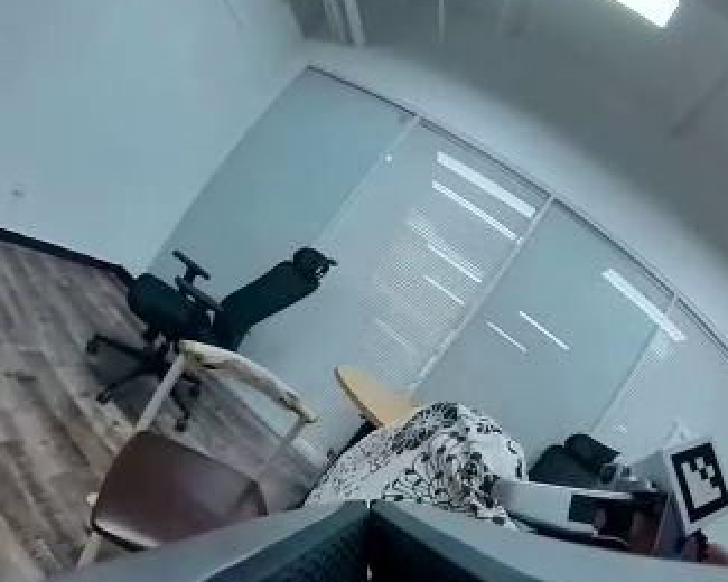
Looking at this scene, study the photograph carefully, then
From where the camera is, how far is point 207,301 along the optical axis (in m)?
1.34

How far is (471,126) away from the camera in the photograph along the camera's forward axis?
2305mm

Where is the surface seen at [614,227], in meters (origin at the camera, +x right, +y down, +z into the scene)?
(1.705, -0.478, 2.013)

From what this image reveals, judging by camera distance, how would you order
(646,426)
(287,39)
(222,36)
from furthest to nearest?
1. (287,39)
2. (222,36)
3. (646,426)

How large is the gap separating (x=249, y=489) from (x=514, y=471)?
79.9 cm

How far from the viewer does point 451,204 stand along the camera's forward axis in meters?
2.21

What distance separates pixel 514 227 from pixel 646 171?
120.2 centimetres

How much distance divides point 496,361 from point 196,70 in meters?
2.77

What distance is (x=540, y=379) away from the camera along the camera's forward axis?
6.234ft

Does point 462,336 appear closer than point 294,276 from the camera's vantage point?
No

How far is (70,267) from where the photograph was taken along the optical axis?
197.5 centimetres

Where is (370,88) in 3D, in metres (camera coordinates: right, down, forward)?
(0.050, -1.590, 2.491)

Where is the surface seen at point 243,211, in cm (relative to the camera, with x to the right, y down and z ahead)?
(-89.3, -60.3, 244.2)

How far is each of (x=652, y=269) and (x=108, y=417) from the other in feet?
10.50

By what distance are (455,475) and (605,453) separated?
196.1cm

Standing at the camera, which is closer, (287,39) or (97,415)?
(97,415)

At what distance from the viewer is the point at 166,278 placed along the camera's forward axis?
2455 millimetres

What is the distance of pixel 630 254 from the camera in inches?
77.11

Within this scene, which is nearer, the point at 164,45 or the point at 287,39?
the point at 164,45

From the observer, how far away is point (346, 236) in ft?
7.47

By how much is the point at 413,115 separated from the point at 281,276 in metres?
1.57

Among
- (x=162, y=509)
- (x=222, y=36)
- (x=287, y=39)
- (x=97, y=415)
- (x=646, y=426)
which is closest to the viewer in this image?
(x=162, y=509)

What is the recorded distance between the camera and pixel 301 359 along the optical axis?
2.17m
